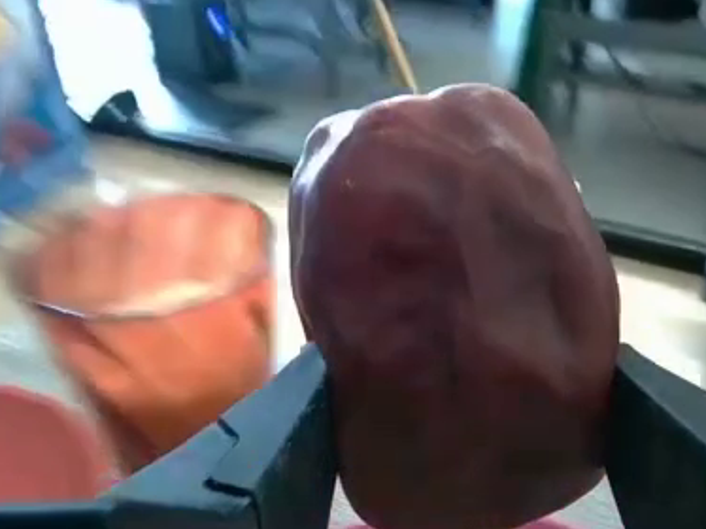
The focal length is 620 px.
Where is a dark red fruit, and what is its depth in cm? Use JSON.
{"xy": [457, 305], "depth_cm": 9.1}
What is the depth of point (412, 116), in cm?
9.6
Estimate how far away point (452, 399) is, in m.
0.094
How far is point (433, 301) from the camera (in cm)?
9.2
